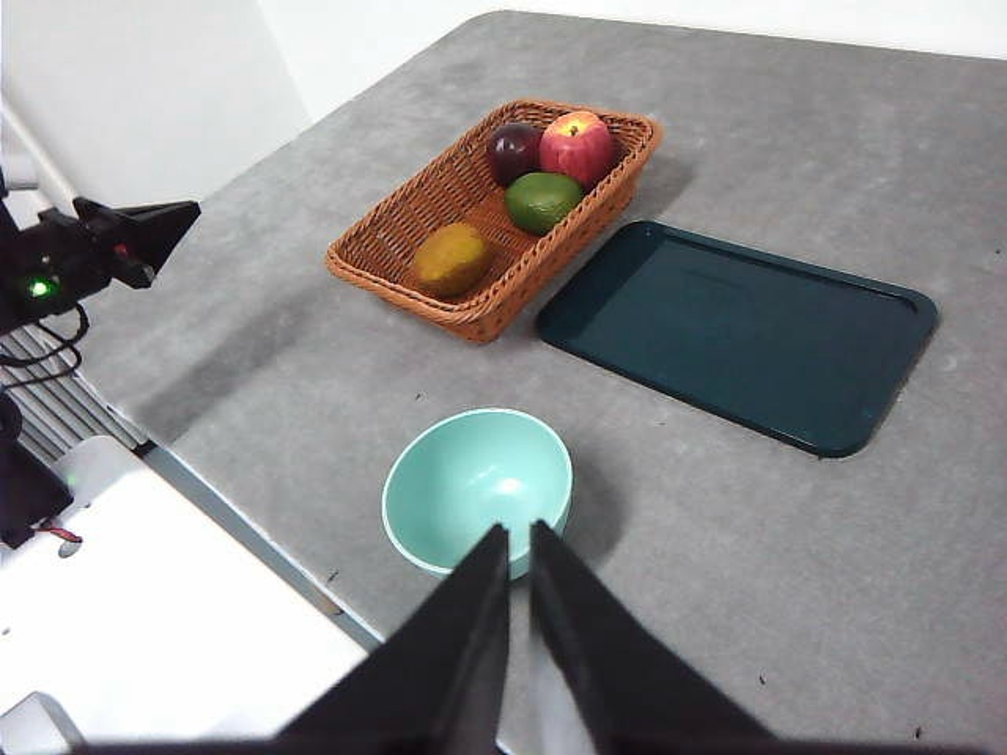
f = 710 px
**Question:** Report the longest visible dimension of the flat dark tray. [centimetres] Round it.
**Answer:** around 27 centimeters

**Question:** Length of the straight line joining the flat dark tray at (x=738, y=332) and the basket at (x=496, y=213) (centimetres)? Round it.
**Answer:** around 28 centimeters

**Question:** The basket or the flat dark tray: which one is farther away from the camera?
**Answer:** the basket

